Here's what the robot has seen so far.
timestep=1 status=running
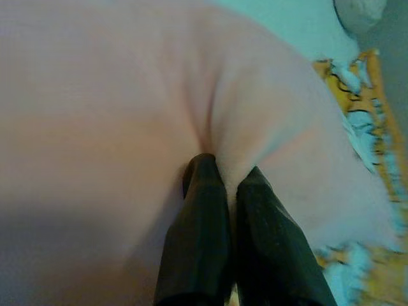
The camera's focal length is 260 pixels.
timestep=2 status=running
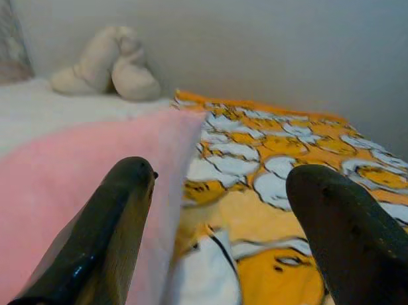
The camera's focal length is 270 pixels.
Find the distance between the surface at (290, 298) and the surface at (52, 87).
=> Approximately 123.1cm.
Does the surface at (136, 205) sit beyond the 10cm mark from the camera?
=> Nope.
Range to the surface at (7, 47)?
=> Approximately 124.7cm.
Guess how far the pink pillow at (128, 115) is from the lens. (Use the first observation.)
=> Approximately 9.9cm.
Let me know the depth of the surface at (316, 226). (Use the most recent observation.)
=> Approximately 8.5cm.
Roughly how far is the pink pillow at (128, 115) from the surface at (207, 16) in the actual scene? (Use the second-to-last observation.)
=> Approximately 7.2cm.
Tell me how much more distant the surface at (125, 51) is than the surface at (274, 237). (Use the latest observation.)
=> Approximately 74.1cm.
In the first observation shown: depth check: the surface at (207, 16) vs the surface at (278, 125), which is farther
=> The surface at (207, 16).
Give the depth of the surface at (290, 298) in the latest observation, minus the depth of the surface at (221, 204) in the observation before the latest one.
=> 24.7cm.
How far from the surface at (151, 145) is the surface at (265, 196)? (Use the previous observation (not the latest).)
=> Approximately 4.7cm.
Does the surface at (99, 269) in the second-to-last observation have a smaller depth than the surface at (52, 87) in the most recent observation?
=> Yep.
